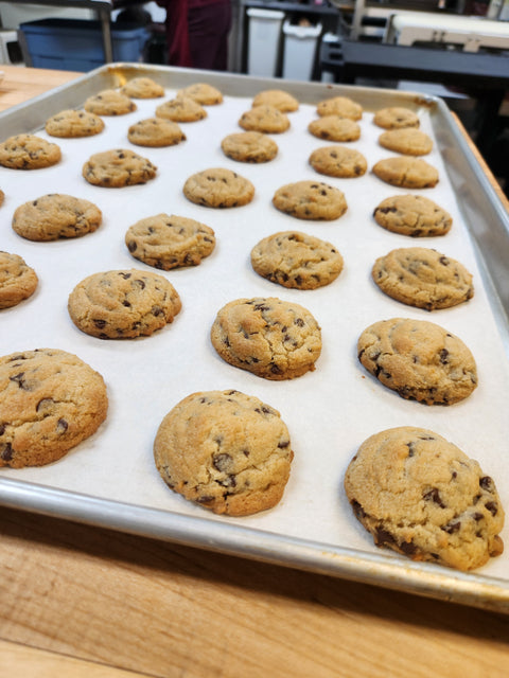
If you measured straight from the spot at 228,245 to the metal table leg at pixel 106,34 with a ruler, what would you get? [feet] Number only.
3.5
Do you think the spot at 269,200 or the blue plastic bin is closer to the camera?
spot at 269,200
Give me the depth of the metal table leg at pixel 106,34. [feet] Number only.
6.5
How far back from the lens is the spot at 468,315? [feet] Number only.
4.0
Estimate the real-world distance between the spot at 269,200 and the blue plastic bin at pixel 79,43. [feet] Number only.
3.7
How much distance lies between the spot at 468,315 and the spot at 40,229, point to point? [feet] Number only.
2.9
